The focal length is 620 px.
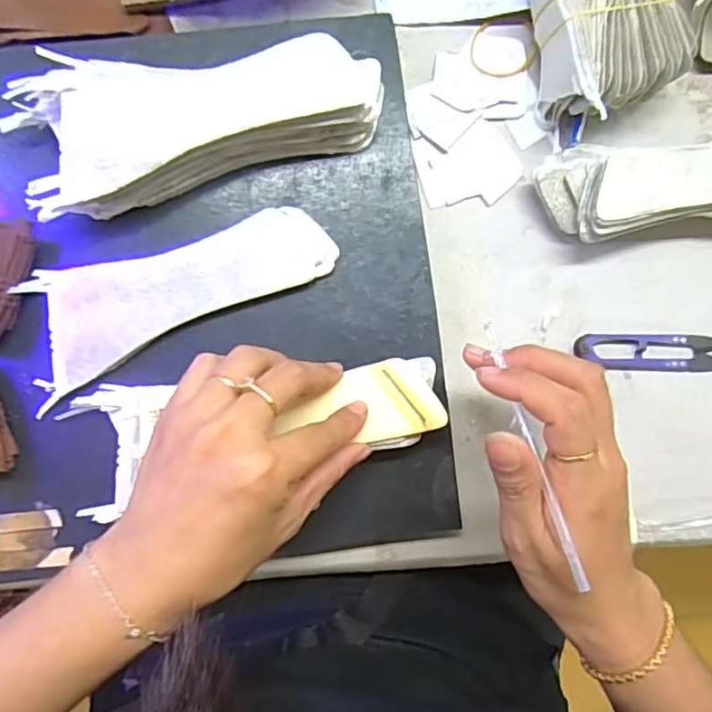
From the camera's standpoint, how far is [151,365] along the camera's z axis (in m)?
0.357

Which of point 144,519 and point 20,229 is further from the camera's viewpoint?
point 20,229

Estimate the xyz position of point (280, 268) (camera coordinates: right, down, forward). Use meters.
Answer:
(-0.043, -0.050, 0.350)

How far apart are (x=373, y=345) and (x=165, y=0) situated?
243 mm

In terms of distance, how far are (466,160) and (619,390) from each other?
0.559 feet

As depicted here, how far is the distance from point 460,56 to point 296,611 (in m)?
0.357

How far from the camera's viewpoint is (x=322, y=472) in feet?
0.972

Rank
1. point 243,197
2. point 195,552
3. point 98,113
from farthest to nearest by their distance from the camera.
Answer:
point 243,197 → point 98,113 → point 195,552

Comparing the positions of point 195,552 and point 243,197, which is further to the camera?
point 243,197

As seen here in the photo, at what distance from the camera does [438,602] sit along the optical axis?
41.9 cm

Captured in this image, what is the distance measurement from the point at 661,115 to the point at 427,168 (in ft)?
0.501

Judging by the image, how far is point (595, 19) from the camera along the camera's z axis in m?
0.330

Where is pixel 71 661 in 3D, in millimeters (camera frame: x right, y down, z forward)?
(-118, 127, 260)

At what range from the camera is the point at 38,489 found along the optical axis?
0.356 m

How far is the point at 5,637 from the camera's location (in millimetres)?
267

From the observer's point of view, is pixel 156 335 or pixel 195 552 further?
pixel 156 335

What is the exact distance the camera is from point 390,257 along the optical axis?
0.359 metres

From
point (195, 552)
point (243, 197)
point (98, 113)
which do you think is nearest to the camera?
point (195, 552)

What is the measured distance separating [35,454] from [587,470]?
0.296m

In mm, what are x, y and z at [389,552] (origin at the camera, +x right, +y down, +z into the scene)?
(21, 120, 380)

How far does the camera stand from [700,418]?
0.379 metres

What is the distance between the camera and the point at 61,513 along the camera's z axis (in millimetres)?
354

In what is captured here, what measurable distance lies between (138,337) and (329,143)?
0.154 m
